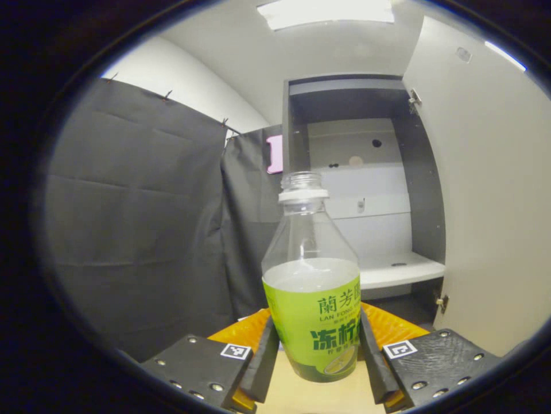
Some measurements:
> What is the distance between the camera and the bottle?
2.9 in
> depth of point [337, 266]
3.1 in
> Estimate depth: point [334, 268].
3.1 in
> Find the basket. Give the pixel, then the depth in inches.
I don't see any basket in this image.
